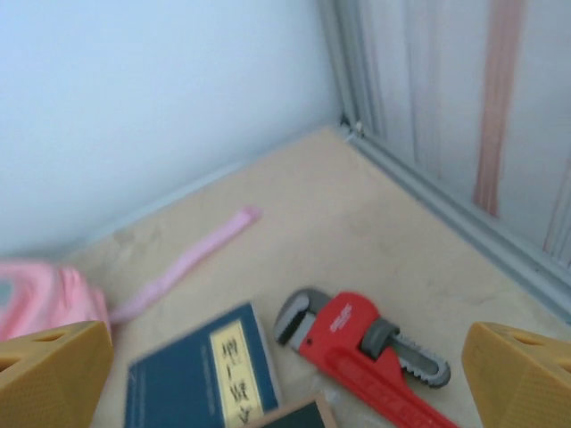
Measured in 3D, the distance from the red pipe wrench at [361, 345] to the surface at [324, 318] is 3.7 centimeters.
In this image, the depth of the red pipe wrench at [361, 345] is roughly 25.5 centimeters.
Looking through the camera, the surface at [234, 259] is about 39.0 centimeters away.
